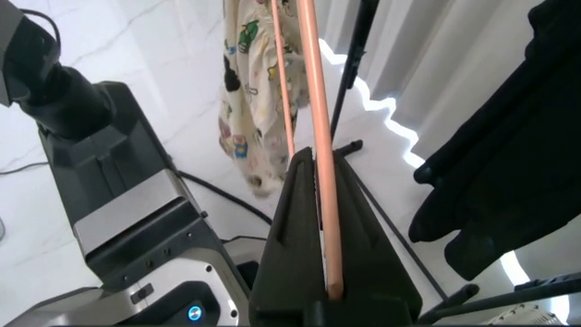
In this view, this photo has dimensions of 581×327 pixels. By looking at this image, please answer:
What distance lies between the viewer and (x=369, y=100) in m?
1.518

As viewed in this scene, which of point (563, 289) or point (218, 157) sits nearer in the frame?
point (563, 289)

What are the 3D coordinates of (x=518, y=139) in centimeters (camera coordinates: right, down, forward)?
(40.9, -4.2, 52.9)

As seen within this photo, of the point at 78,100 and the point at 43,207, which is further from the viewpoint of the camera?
the point at 43,207

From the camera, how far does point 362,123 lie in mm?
1462

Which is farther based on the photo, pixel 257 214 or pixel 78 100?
pixel 257 214

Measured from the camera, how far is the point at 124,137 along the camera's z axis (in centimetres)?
44.6

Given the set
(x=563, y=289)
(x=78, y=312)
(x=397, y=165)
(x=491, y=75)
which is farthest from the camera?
(x=397, y=165)

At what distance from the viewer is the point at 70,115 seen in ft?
1.333

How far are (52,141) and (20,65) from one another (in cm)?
13.6

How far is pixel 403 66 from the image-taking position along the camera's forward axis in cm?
133.8

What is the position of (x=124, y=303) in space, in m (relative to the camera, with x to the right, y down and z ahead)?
(-0.198, 0.167, 0.351)

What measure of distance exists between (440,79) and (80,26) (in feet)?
6.362

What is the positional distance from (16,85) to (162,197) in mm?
210

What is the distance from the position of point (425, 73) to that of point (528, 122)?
800 mm

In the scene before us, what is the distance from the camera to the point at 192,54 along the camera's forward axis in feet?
5.249

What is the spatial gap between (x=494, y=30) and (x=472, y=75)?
159 mm

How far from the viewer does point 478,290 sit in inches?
42.74

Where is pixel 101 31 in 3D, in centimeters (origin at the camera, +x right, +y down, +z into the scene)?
(-107.9, -75.1, 168.4)

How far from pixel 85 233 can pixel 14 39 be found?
0.777 ft

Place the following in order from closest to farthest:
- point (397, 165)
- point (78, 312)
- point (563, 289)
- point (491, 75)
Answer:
point (78, 312) < point (563, 289) < point (491, 75) < point (397, 165)

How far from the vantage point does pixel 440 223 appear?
0.757 m

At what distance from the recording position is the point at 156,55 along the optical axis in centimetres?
159.1
